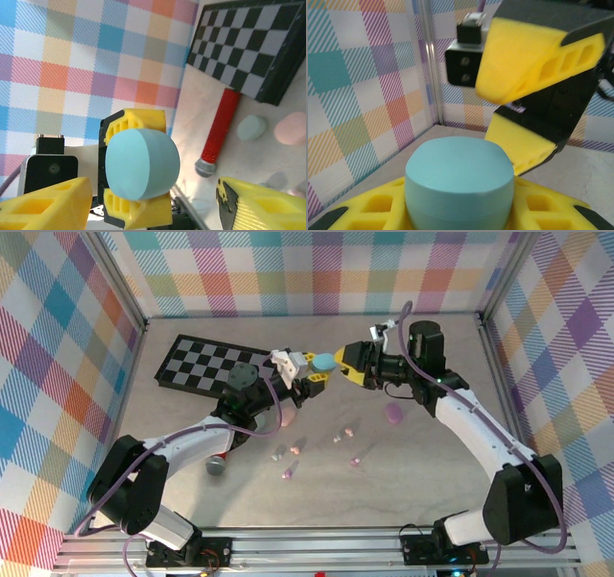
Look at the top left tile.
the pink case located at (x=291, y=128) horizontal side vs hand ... right
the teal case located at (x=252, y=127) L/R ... right
